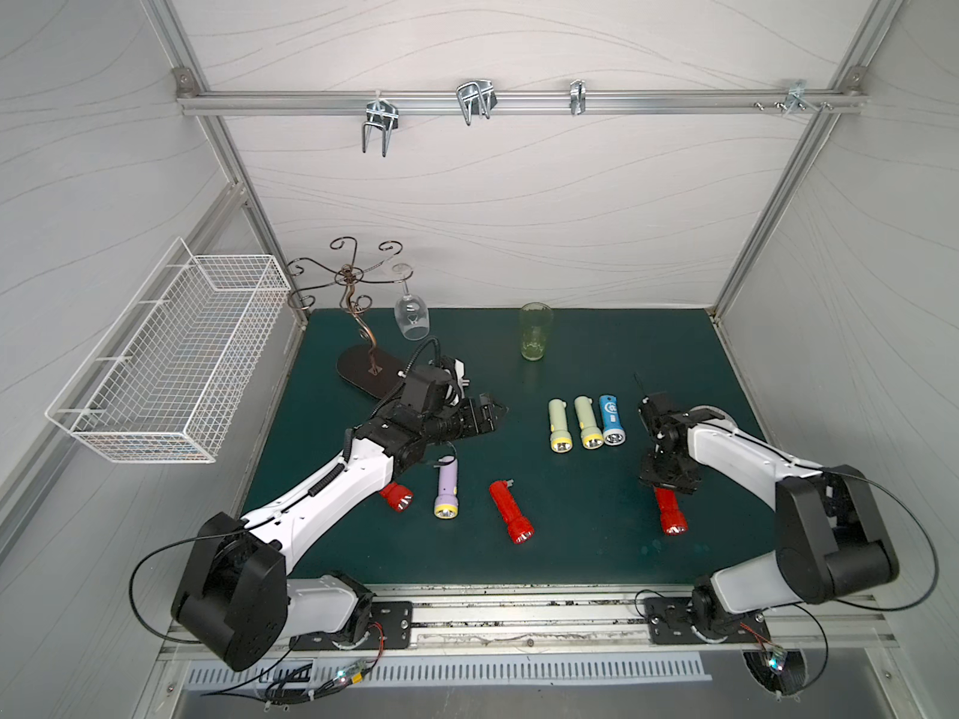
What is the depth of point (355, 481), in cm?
52.3
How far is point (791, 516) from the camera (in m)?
0.46
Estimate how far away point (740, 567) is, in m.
0.60
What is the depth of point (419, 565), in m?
0.82
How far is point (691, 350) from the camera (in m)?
1.16
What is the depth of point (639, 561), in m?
0.82
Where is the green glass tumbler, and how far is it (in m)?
(536, 322), 1.080 m
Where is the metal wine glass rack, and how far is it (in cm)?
(348, 277), 85.9 cm
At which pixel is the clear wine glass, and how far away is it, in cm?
(412, 311), 91.5 cm
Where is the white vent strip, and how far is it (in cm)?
(542, 670), 71.4 cm
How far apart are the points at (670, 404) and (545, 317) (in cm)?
40.1
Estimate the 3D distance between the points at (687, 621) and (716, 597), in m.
0.14
